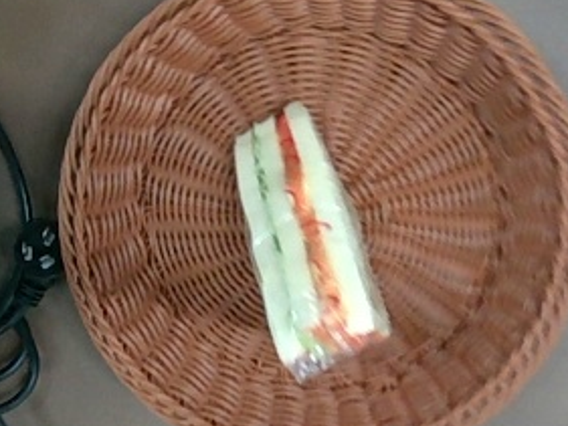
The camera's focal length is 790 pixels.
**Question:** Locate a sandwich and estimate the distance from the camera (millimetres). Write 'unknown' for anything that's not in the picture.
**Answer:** (310, 249), 393 millimeters

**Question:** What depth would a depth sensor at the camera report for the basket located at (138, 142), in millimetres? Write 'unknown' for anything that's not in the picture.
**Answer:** 469 millimeters, roughly.

